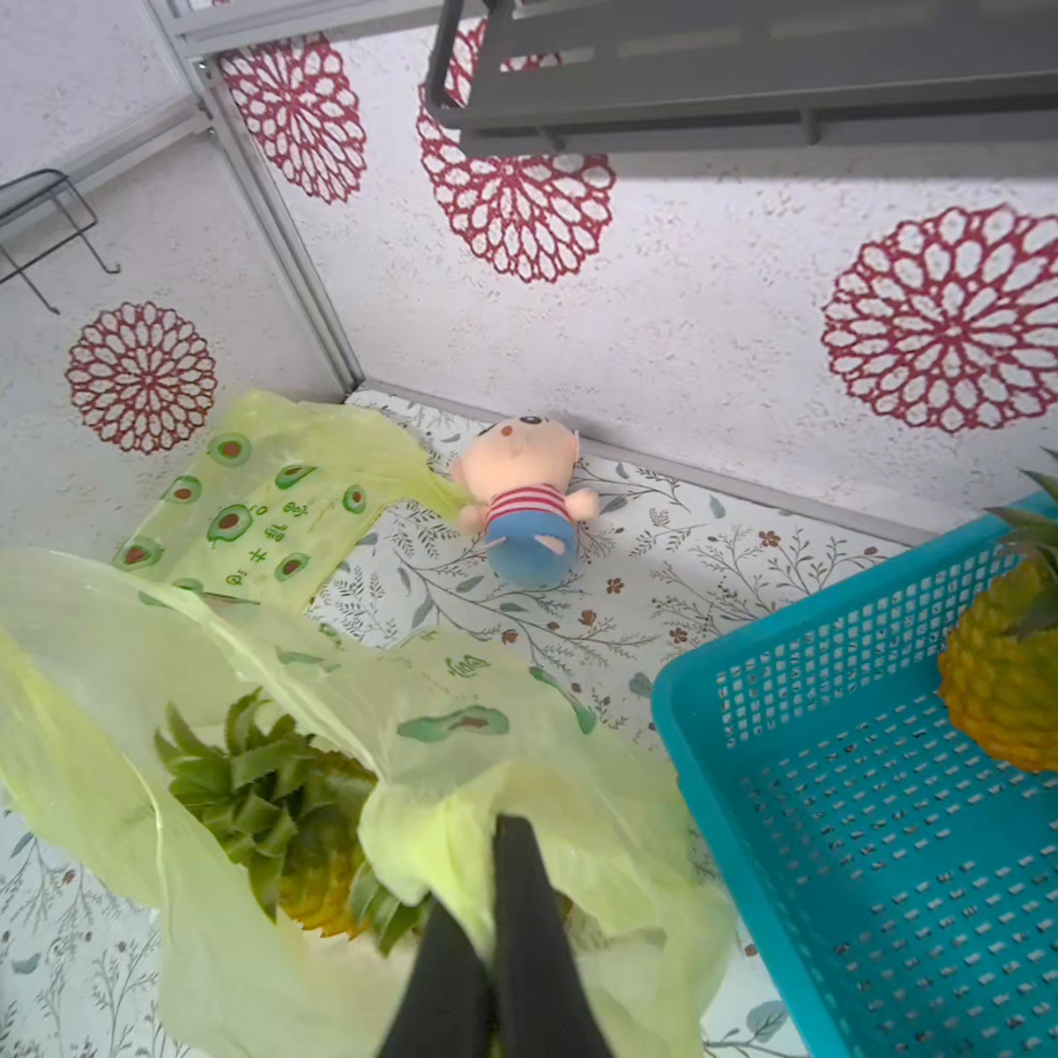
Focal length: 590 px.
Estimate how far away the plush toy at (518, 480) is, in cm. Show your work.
Real size: about 15.9 cm
Opposite edges: (499, 422), (553, 583)
Size in the image = sqrt((553 - 499)^2 + (583 - 422)^2) = 170 px
Distance from the camera = focal length * real size / size in the image = 590 * 15.9 / 170 = 55.2 cm
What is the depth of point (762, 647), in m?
0.387
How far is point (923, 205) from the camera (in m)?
0.386
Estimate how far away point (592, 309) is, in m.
0.594
